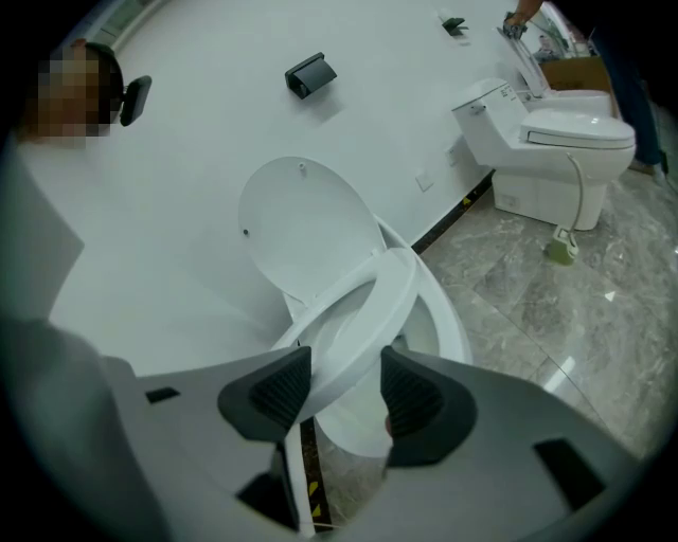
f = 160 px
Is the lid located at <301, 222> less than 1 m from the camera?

yes

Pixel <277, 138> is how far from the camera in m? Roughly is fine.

around 0.53 m

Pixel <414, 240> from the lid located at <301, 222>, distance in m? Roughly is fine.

around 0.70 m

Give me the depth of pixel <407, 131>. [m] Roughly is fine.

around 0.60 m

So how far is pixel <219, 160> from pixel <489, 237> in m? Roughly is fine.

around 1.33 m

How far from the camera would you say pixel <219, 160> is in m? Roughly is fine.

around 0.50 m

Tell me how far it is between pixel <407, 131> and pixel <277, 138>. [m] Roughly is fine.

around 0.60 m

